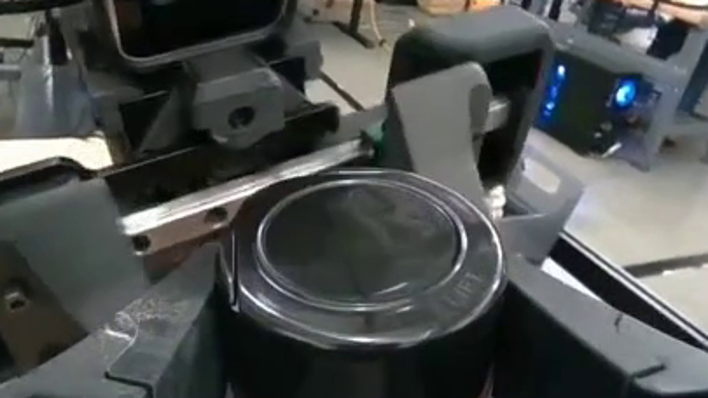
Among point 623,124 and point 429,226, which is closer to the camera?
point 429,226

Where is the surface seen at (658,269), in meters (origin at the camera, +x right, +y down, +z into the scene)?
(1.172, 0.271, 2.309)

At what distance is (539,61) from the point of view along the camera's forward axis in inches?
6.50

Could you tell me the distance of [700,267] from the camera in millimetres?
2359

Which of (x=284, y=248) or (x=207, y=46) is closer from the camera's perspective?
(x=284, y=248)

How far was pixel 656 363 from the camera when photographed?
0.219 ft

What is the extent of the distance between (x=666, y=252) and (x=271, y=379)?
8.761 ft

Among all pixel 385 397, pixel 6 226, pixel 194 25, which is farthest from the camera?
pixel 194 25

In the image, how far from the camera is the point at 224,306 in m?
0.09

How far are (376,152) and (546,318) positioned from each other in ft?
0.27

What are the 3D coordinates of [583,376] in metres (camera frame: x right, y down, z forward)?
(0.028, 0.022, 0.073)

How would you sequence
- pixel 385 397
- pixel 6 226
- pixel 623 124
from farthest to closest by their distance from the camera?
pixel 623 124 > pixel 6 226 > pixel 385 397

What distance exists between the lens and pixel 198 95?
0.13m

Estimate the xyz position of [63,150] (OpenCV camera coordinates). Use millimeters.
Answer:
(-314, -52, 588)

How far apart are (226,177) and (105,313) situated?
0.159 ft

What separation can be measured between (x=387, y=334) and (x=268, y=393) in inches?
0.84

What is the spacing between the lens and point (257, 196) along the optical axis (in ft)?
0.34

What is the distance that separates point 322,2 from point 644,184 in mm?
2878

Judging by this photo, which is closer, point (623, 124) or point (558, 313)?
point (558, 313)

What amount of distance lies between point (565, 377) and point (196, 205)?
0.09 m

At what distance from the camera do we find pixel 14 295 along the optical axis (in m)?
0.11

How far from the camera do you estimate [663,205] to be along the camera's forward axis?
2831 mm

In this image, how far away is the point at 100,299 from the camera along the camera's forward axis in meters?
0.11
